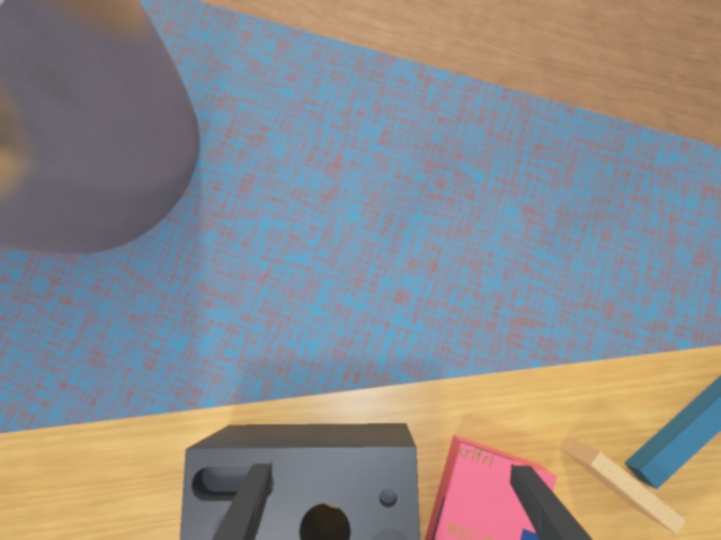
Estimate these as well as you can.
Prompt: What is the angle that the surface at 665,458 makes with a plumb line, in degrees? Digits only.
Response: 89

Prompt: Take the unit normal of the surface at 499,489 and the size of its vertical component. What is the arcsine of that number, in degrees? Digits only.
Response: 90

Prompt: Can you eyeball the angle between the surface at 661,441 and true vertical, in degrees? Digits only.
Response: 1

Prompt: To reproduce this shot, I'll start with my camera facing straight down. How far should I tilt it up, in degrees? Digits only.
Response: 11

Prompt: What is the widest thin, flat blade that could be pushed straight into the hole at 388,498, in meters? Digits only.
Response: 0.01

